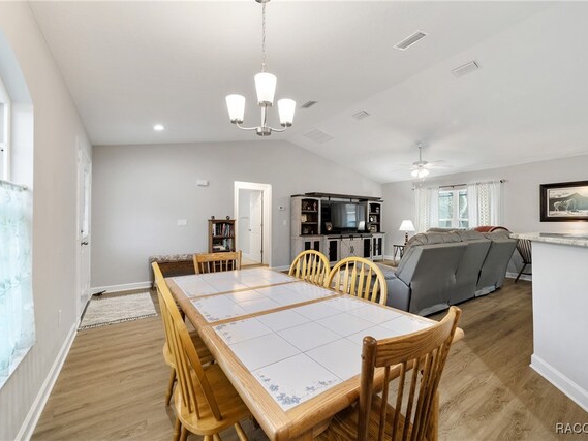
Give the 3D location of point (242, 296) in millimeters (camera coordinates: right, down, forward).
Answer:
(-323, 484, 1705)

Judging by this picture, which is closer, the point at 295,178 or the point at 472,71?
the point at 472,71

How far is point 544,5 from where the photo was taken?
87.0 inches

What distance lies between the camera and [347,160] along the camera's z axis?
699 centimetres

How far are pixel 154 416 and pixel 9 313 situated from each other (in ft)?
3.35

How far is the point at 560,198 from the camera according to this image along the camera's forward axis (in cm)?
489

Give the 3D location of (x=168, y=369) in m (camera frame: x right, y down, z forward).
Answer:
(-1.05, 1.26, 2.31)

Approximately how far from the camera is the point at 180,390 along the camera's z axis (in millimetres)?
1230

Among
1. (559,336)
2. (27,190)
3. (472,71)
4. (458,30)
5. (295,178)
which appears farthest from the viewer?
(295,178)

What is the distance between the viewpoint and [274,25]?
2117mm

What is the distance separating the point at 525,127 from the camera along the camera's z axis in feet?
13.5

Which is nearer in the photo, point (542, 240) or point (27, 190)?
point (27, 190)

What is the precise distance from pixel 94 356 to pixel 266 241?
403 cm

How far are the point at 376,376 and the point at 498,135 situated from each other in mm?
5229

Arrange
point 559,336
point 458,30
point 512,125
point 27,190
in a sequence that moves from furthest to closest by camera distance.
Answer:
point 512,125
point 458,30
point 559,336
point 27,190

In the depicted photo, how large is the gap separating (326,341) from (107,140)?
4770 millimetres

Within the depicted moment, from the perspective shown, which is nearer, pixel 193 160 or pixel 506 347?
pixel 506 347

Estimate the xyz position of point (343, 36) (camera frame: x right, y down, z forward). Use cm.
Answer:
(45, -163, 237)

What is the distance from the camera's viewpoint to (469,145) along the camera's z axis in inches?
196

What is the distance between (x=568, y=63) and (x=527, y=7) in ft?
3.71

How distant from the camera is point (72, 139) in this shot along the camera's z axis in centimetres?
286

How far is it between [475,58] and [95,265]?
6.05 m

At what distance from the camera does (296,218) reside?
634 centimetres
